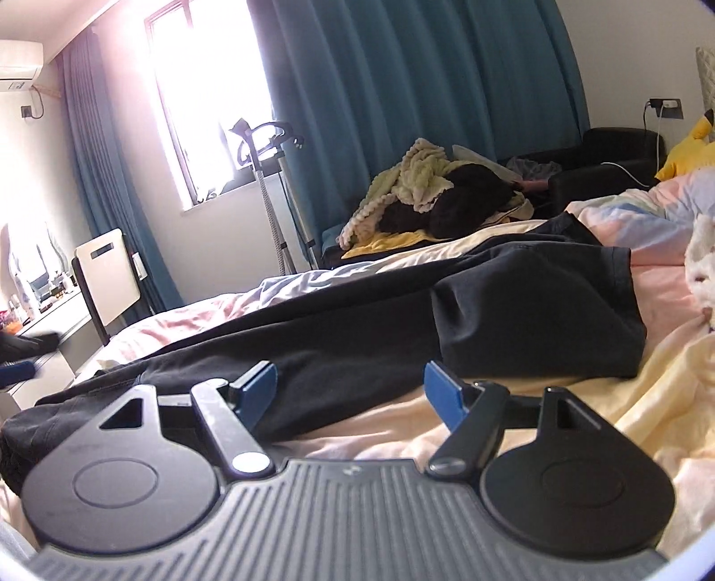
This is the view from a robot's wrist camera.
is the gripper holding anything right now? no, nothing held
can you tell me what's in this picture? a black gripper with blue finger pads is in front of a dark garment spread out on a bed, with a pile of clothes, curtains and a window behind it.
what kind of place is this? it looks like a bedroom with a pastel-sheeted bed.
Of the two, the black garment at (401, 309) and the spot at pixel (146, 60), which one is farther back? The spot at pixel (146, 60)
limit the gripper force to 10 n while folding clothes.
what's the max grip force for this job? the gripper force is limited to 10 n.
